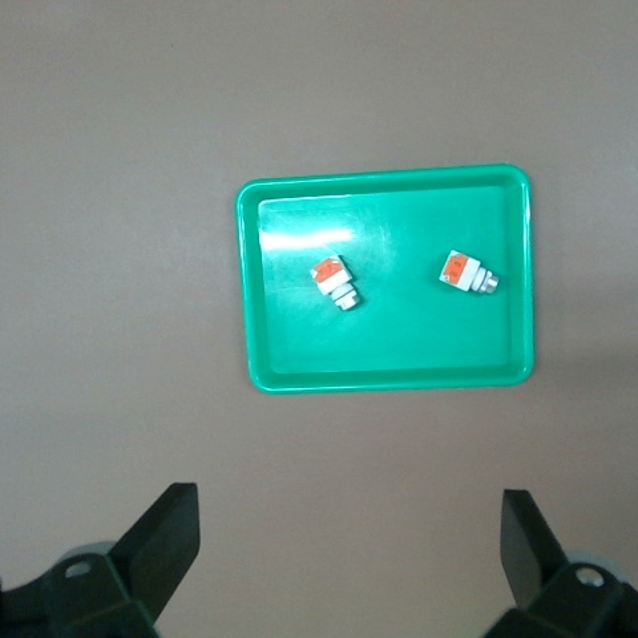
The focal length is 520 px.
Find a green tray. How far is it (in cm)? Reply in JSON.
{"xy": [415, 332], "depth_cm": 62.6}
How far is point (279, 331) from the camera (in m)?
0.635
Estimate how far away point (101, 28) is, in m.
0.600
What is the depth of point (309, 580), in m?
0.673
